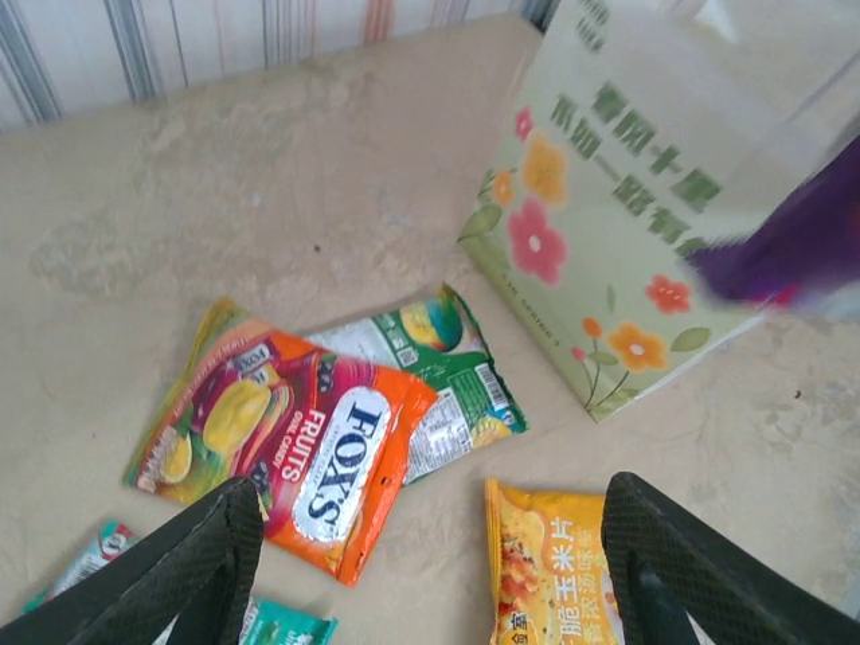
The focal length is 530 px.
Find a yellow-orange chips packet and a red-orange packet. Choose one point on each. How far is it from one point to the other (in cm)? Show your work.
Yellow-orange chips packet: at (554, 597), depth ≈ 33.6 cm
Red-orange packet: at (278, 410), depth ≈ 33.0 cm
Difference across the image ≈ 21.4 cm
Depth difference = 33.6 - 33.0 = 0.6 cm
Total distance = √(difference across the image² + depth difference²) = √(21.4² + 0.6²) = 21.4 cm
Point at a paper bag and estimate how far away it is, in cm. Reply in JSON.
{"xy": [667, 121], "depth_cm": 26.4}
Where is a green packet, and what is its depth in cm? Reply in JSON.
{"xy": [270, 624], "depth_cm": 29.3}
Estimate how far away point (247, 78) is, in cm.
53.8
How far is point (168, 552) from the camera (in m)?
0.07
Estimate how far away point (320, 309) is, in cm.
42.3
